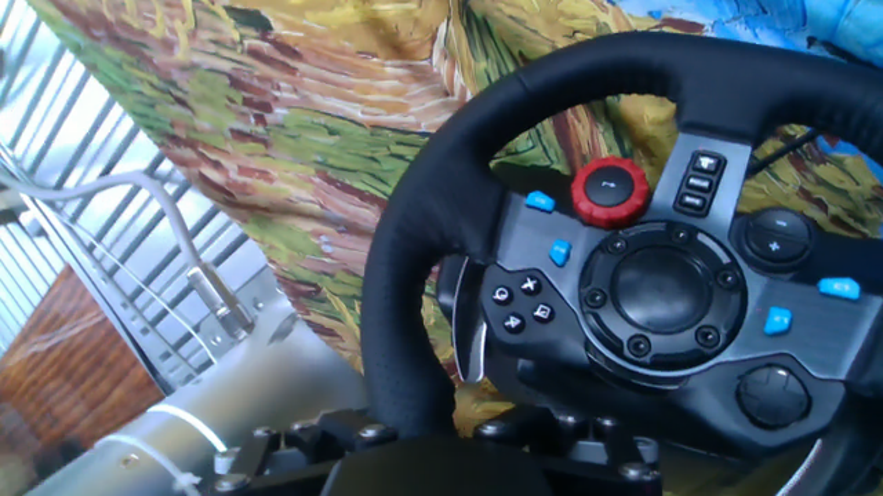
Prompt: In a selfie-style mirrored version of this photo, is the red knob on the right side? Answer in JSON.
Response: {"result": "no"}

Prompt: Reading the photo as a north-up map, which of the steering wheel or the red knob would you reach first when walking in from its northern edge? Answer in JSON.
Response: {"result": "the red knob"}

